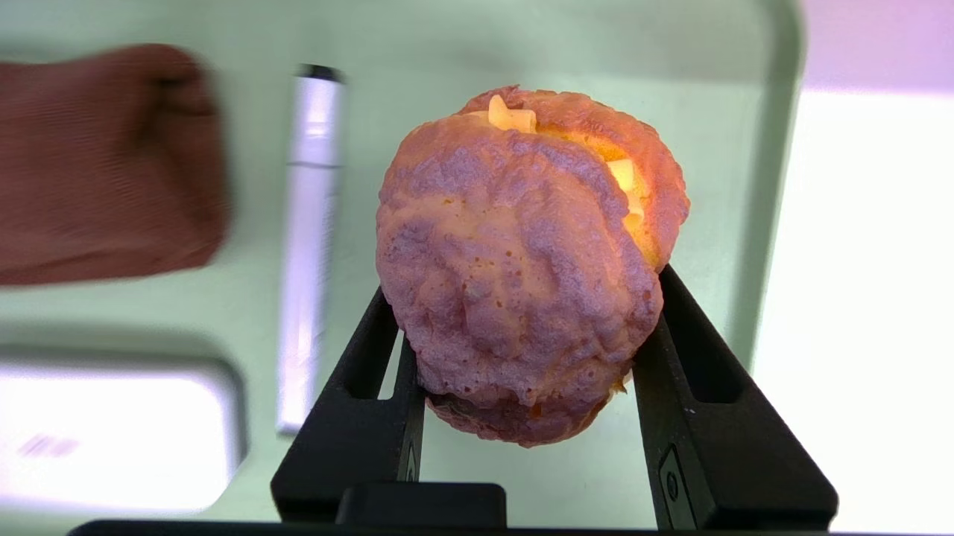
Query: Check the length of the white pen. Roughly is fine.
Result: 153 mm.
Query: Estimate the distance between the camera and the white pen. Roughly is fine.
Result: Close to 179 mm.
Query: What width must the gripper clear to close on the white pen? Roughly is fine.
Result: Roughly 17 mm.
